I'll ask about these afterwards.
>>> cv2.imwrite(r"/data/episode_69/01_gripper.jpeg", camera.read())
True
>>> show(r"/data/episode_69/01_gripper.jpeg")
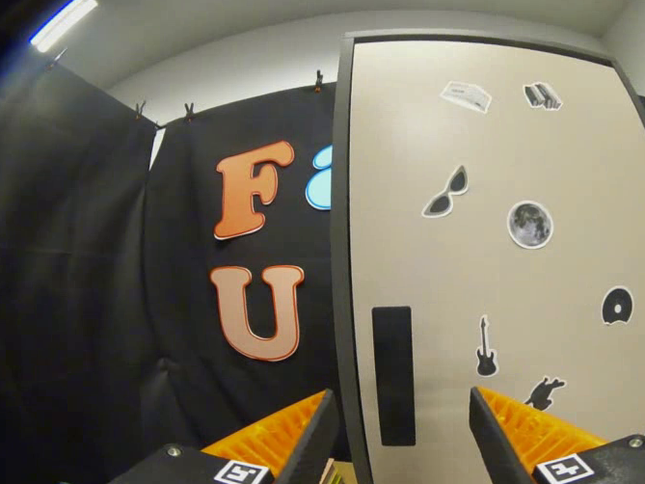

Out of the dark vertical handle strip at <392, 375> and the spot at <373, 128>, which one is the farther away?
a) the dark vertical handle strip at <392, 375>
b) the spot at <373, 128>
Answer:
b) the spot at <373, 128>
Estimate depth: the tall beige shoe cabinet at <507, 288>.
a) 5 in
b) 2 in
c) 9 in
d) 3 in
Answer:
c) 9 in
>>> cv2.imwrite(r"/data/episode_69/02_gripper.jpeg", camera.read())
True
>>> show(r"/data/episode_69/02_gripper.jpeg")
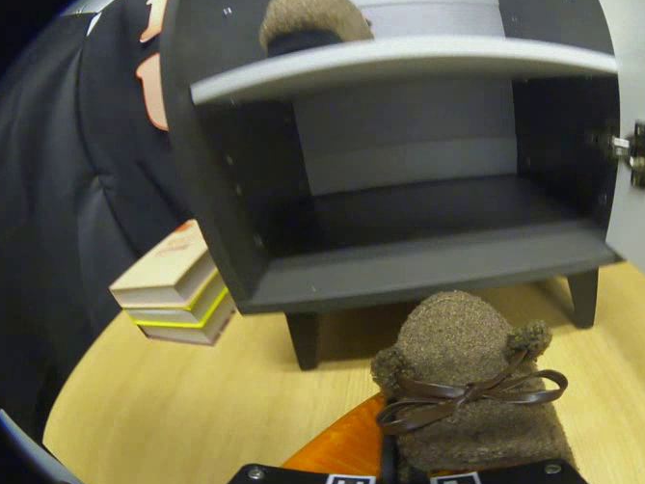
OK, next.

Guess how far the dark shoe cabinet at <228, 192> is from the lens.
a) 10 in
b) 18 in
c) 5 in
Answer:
a) 10 in
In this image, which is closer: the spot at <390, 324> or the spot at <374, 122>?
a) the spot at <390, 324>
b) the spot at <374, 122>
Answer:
a) the spot at <390, 324>
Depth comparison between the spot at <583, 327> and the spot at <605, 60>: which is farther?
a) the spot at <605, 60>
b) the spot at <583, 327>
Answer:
b) the spot at <583, 327>
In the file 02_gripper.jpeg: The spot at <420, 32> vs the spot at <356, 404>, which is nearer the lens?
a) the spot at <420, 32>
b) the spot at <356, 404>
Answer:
b) the spot at <356, 404>
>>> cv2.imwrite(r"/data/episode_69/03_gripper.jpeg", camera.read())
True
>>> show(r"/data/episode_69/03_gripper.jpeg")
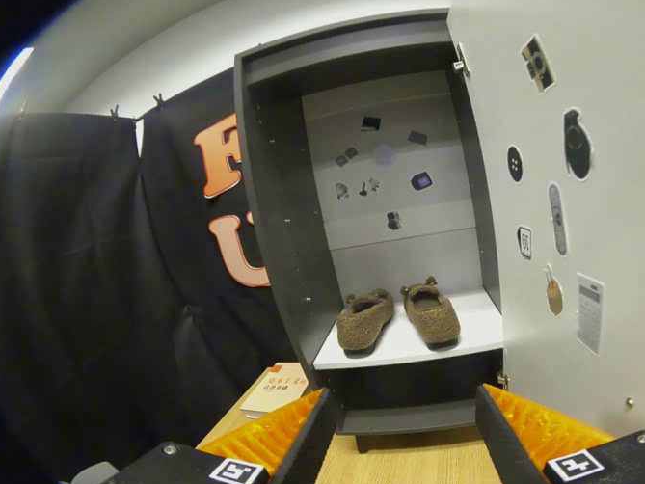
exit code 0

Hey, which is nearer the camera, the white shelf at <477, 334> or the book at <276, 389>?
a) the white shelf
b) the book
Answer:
a) the white shelf
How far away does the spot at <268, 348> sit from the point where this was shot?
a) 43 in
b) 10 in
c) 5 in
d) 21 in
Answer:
a) 43 in
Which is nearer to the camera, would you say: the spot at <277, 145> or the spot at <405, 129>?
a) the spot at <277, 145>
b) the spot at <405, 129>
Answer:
a) the spot at <277, 145>
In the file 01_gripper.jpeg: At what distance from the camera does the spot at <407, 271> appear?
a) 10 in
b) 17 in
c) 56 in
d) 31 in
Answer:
a) 10 in
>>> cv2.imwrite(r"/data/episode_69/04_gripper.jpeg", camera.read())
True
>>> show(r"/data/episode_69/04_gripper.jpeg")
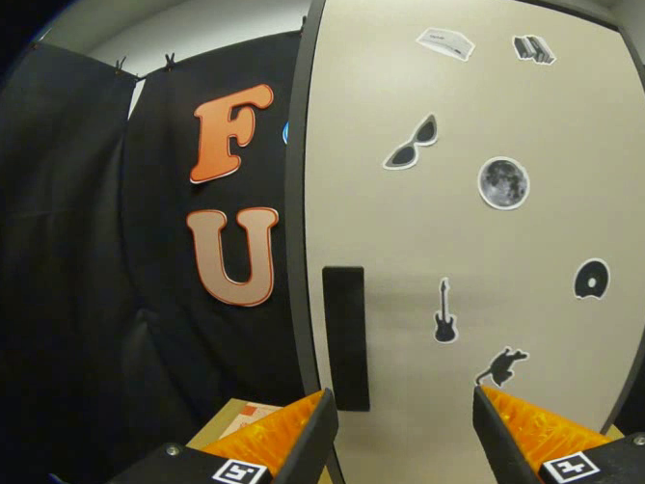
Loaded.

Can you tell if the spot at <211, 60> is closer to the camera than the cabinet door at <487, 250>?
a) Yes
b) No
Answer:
b) No
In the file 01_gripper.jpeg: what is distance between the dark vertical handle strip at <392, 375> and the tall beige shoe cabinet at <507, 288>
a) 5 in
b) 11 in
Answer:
a) 5 in
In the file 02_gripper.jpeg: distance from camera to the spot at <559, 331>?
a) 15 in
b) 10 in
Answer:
b) 10 in
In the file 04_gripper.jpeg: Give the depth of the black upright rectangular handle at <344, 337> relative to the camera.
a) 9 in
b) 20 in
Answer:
a) 9 in
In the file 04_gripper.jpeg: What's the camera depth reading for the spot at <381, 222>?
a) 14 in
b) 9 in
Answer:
b) 9 in
